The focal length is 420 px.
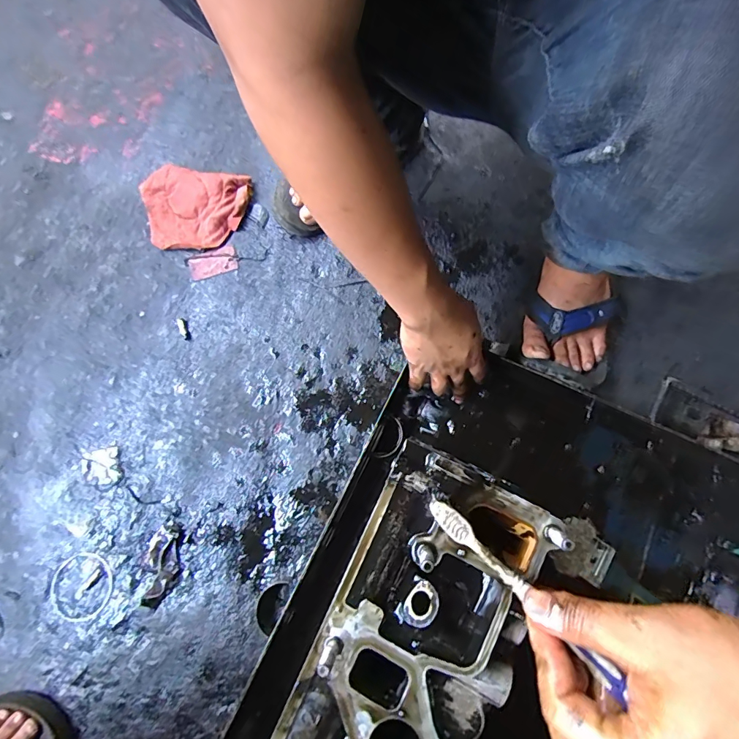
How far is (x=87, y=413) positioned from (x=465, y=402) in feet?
1.680

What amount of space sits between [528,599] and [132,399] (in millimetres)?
545

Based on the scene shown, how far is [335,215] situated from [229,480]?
0.396 m

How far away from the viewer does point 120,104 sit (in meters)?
0.719

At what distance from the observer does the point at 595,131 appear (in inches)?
8.10

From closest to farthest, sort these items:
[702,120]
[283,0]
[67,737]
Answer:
[702,120] → [283,0] → [67,737]

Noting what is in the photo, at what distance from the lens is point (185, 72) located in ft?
2.302

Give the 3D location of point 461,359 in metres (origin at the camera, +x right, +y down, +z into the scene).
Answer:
(0.099, -0.011, 0.448)

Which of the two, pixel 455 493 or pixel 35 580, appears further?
pixel 35 580

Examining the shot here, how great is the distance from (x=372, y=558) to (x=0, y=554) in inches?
22.09

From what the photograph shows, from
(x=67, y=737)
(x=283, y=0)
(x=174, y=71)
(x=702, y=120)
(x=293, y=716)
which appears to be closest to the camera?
(x=702, y=120)

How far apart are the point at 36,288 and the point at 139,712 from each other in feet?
1.917

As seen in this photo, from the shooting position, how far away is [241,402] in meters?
0.577

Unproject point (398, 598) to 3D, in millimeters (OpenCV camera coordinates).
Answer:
(19, 147, 275)

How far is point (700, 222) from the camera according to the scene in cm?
18.7

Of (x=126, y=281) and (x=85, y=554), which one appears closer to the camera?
(x=85, y=554)

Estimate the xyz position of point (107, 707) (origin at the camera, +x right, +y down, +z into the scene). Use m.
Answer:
(-0.304, 0.391, 0.505)

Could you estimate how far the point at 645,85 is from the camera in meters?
0.163

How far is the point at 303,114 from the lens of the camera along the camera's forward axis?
0.785 feet

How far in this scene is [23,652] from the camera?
525 millimetres

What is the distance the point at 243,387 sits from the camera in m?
0.581

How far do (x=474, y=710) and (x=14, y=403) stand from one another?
66.4 centimetres

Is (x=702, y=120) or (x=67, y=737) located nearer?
(x=702, y=120)
